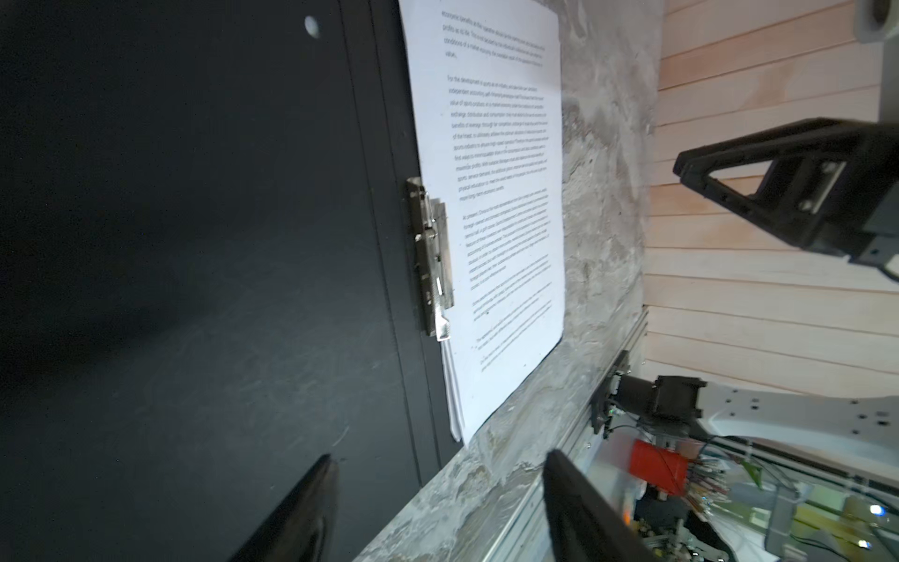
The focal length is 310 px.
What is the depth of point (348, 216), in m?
0.17
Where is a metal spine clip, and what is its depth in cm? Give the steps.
Pixel: (429, 211)
Edge pixels: (425, 189), (442, 340)
Apparent span = √((442 - 425)² + (340 - 189)²) = 152 px
Actual span ≈ 9.6 cm
Distance from the camera = focal length × actual span / apparent span = 310 × 9.6 / 152 = 19.6 cm
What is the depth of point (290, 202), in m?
0.14
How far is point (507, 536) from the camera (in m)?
0.35
